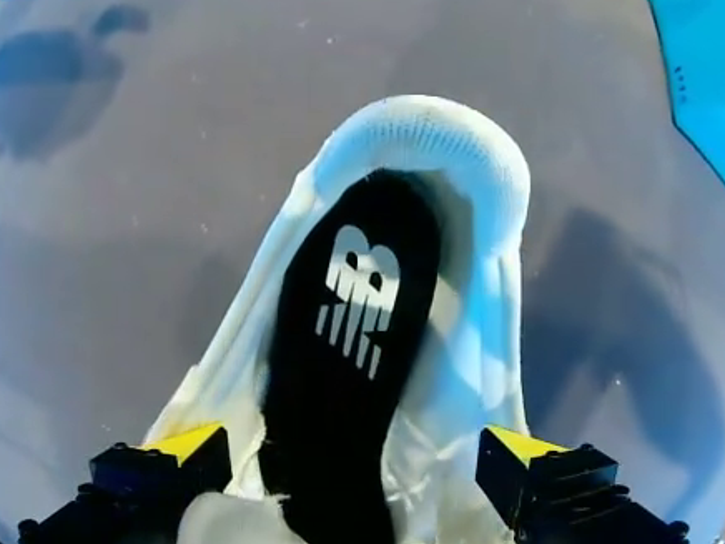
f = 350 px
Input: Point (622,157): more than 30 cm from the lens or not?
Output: No.
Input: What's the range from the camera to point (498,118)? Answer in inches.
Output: 7.4 in.
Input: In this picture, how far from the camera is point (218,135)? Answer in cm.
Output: 17.0 cm.
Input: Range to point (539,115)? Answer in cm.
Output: 19.0 cm.
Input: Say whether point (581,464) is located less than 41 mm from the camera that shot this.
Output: No.
